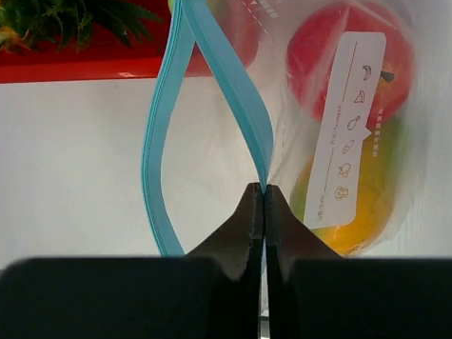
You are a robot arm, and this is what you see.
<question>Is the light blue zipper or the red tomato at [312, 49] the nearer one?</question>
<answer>The light blue zipper</answer>
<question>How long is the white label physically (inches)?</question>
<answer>4.5 inches</answer>
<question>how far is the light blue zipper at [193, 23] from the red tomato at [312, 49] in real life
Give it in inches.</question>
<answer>3.5 inches</answer>
